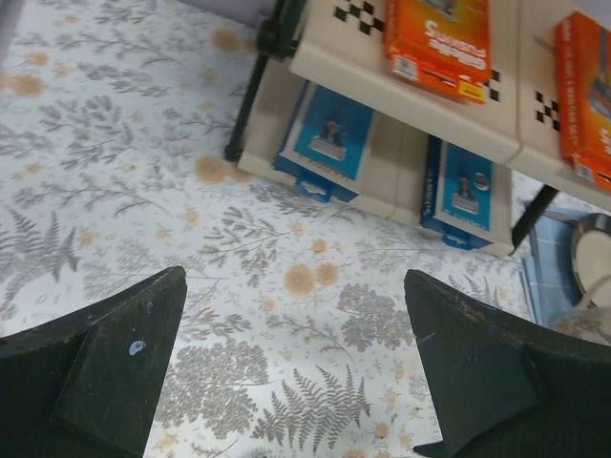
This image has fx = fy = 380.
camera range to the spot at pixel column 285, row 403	17.5in.
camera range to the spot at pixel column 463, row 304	4.1in.
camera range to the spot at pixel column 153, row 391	4.6in.
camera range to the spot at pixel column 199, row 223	18.1in.
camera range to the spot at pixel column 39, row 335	3.1in.
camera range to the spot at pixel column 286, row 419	17.4in.
